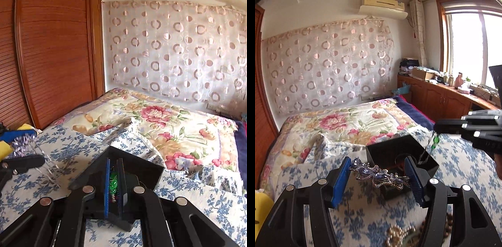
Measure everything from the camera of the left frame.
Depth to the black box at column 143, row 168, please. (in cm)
26.1cm.

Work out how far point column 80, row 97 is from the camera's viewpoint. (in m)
1.231m.

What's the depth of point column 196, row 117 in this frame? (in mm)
1083mm.

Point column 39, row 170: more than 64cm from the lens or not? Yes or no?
No.

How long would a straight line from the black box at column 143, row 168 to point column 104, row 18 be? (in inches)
93.7in.

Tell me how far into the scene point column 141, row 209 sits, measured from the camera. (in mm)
68mm.

